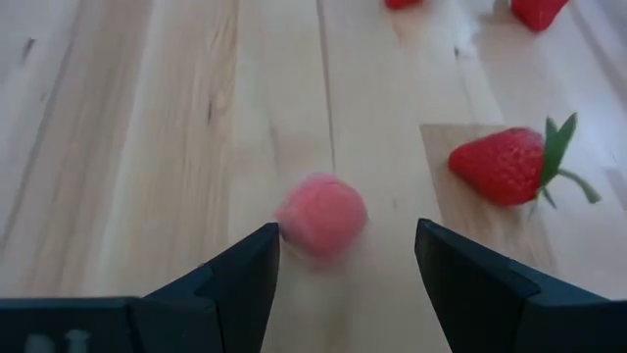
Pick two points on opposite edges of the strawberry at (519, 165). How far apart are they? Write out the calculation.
Physical size ~ 3.0 cm
Endpoints: (509, 128), (529, 200)
Size in the image = sqrt((529 - 509)**2 + (200 - 128)**2) = 75 px
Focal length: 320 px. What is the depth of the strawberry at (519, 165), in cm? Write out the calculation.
Distance from the camera = focal length * physical size / size in the image = 320 * 3.0 / 75 = 12.8 cm
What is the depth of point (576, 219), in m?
0.140
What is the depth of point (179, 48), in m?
0.158
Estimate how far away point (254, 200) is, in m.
0.128
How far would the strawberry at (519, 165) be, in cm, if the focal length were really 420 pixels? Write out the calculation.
Distance from the camera = focal length * physical size / size in the image = 420 * 3.0 / 75 = 16.8 cm
